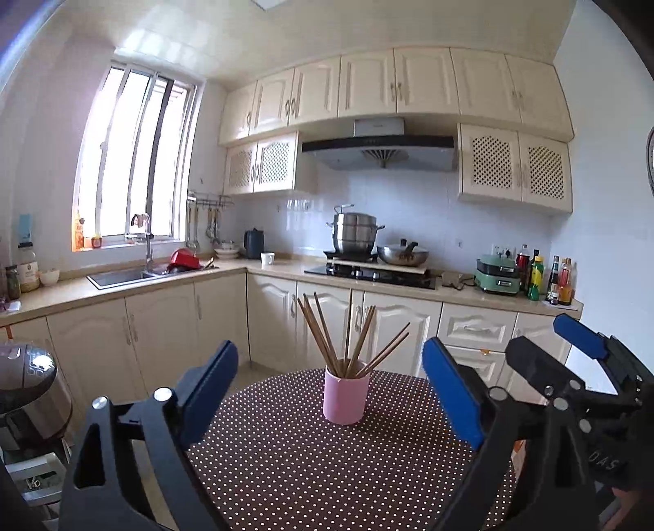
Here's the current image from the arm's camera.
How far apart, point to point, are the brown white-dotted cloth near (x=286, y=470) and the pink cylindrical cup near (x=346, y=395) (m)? 0.167 m.
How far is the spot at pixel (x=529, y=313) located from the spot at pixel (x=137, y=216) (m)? 2.205 m.
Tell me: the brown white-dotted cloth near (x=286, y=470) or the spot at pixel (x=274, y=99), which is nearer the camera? The brown white-dotted cloth near (x=286, y=470).
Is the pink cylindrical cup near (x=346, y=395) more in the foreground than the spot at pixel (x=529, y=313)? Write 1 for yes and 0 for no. 1
